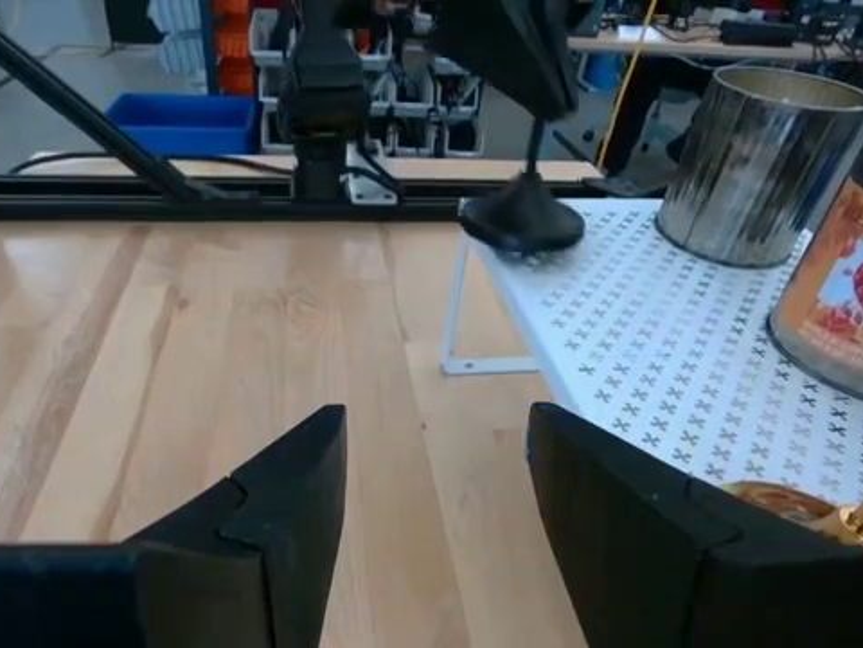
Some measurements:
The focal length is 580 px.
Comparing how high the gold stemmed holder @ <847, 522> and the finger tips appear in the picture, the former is lower.
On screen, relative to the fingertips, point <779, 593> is lower.
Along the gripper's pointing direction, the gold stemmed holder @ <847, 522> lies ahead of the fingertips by 3.1 centimetres.
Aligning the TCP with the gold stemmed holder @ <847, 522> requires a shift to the right.
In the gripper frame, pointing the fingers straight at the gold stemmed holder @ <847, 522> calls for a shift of 11.5 centimetres to the right and 4.8 centimetres down.
